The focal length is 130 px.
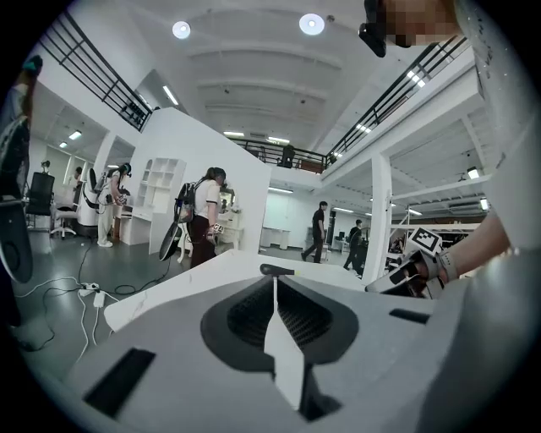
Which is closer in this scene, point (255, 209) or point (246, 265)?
point (246, 265)

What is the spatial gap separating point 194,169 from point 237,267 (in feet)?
8.50

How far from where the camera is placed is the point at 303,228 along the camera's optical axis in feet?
15.95

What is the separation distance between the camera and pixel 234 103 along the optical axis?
4.61 meters

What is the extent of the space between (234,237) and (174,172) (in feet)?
5.93

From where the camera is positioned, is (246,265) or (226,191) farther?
(226,191)

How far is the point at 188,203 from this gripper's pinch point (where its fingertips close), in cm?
138.7

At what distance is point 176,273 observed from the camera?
1.47 m

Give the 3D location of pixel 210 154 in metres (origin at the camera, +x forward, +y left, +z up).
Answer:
(2.354, 1.306, 1.239)

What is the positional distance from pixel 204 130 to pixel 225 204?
5.954 ft

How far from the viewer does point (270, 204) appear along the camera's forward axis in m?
4.80

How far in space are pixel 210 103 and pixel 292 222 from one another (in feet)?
21.83

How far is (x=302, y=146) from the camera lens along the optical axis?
22.774 ft

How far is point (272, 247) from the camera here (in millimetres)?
4629

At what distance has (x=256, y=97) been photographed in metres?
4.28

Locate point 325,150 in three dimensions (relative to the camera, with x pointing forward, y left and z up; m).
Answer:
(6.592, -3.033, 3.674)

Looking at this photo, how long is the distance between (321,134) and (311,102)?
4.560 feet

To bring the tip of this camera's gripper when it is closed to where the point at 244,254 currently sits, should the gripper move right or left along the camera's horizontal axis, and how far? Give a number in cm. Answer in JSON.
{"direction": "left", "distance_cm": 16.8}

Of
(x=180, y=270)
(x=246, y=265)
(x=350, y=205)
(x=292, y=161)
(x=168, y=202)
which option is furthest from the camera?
(x=350, y=205)

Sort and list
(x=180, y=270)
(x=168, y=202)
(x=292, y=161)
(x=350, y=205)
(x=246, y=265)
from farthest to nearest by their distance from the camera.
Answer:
(x=350, y=205), (x=292, y=161), (x=168, y=202), (x=180, y=270), (x=246, y=265)

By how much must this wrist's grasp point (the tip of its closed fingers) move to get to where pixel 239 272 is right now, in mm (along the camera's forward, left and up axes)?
(334, 133, -167)

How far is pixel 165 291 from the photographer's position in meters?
0.22

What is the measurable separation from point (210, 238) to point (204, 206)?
0.35m

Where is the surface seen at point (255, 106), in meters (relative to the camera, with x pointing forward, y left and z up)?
(4.701, 0.778, 4.844)

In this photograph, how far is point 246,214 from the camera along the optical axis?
7.771ft

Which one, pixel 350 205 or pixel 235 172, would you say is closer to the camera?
pixel 235 172

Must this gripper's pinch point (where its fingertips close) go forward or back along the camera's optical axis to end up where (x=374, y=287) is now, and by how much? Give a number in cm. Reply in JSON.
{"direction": "forward", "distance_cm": 5.9}
